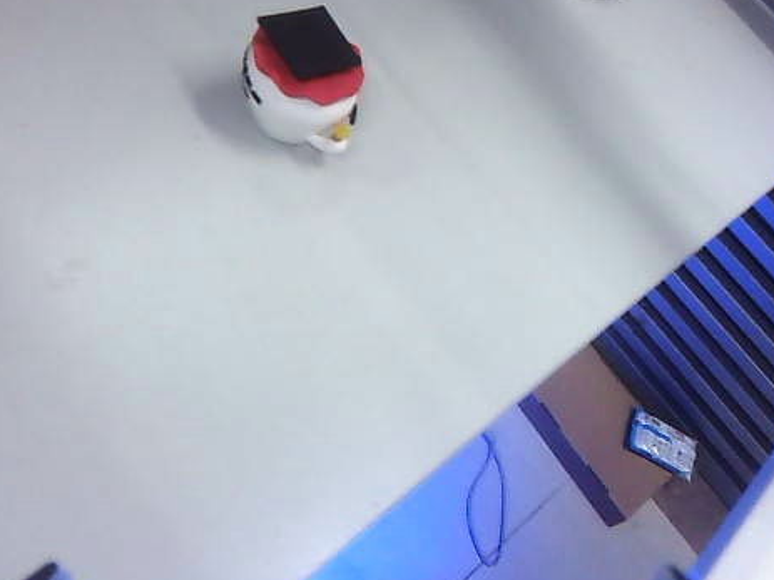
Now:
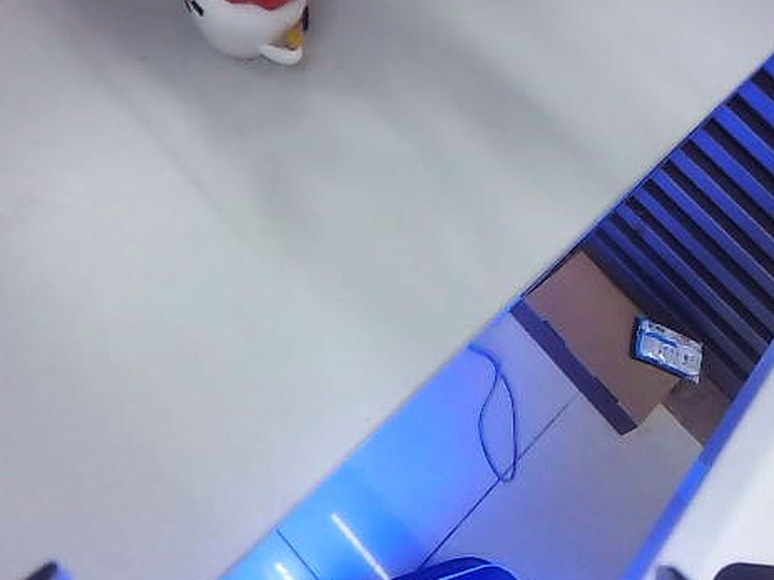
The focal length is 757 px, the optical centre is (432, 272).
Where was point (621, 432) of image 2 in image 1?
[609, 523]
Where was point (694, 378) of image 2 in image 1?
[686, 475]
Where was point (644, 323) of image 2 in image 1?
[640, 415]
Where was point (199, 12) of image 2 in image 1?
[257, 101]
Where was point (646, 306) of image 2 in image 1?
[643, 398]
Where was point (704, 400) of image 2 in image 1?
[694, 498]
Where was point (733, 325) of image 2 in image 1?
[729, 426]
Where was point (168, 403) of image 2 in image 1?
[188, 471]
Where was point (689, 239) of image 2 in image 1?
[691, 336]
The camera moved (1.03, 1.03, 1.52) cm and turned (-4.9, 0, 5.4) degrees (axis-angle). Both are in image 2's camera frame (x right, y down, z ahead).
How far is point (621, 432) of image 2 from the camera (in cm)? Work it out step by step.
Match in image 1: (609, 523)
Lens distortion: small
Without the rotation = (609, 523) rotated by (4.9, 0, -5.4) degrees = (624, 436)
Disparity in y = 436 − 432 = 4 px, too small to triangulate
Estimated depth ≈ 126.4 cm
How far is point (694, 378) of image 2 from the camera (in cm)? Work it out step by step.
Match in image 1: (686, 475)
Lens distortion: small
Without the rotation = (686, 475) rotated by (4.9, 0, -5.4) degrees = (696, 383)
Disparity in y = 383 − 378 = 5 px, too small to triangulate
Estimated depth ≈ 129.0 cm
